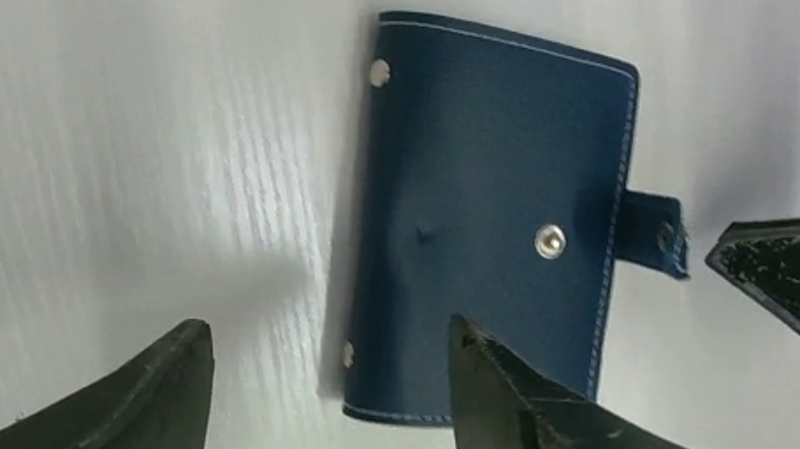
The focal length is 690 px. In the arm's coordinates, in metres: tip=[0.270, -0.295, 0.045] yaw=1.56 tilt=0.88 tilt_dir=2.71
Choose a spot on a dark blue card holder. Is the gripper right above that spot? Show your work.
Dark blue card holder: at (500, 210)
Spot straight below the gripper: (276, 312)
Offset right in the image ~ 0.055 m
Offset up in the image ~ 0.027 m
Image right, in the arm's axes = (cos(yaw), sin(yaw)) = (cos(1.56), sin(1.56)) = (0.011, 1.000)
Image up, in the arm's axes = (-sin(yaw), cos(yaw)) = (-1.000, 0.011)
Move = offset right * image right + offset up * image up = 0.055 * (0.011, 1.000) + 0.027 * (-1.000, 0.011) = (-0.026, 0.055) m
Target = tip + move = (0.270, -0.295) + (-0.026, 0.055) = (0.244, -0.240) m
Distance to move = sqrt((-0.026)**2 + 0.055**2) = 0.061 m
Lined up (within 0.02 m)? 0.061 >= 0.02, so no
